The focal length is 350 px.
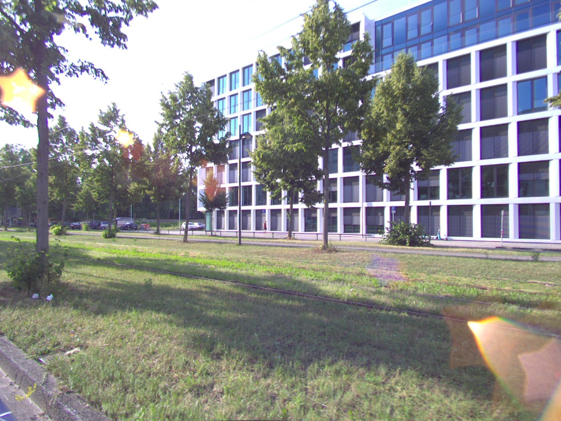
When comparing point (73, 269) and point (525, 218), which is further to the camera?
point (525, 218)

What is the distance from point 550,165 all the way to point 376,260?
25924 mm

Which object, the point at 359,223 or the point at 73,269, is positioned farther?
the point at 359,223

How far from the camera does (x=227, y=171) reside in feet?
172

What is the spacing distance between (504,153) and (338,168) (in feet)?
51.1

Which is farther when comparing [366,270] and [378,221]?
[378,221]

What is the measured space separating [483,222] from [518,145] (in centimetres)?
687

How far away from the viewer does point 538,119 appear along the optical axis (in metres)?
30.6

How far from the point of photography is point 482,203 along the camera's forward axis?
107ft

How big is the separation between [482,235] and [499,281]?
27.8 meters

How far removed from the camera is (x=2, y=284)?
22.1 feet

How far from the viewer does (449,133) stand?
71.7ft

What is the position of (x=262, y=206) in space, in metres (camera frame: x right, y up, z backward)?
(-2.56, 0.61, -48.63)

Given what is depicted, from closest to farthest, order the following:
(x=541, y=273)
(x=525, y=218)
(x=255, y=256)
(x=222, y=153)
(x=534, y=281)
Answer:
(x=534, y=281), (x=541, y=273), (x=255, y=256), (x=222, y=153), (x=525, y=218)

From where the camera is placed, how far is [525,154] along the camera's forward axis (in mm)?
31150

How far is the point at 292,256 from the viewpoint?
14314 millimetres

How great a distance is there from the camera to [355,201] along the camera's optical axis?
40089 mm

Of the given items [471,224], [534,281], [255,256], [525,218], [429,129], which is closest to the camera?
[534,281]

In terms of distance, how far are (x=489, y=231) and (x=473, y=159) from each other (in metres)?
6.39

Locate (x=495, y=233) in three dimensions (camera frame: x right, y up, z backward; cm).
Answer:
(1874, -191, -3219)

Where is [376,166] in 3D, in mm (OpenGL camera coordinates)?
(6899, 3066, -25899)

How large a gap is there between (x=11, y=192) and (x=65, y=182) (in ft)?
54.3

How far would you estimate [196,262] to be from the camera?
11.9m
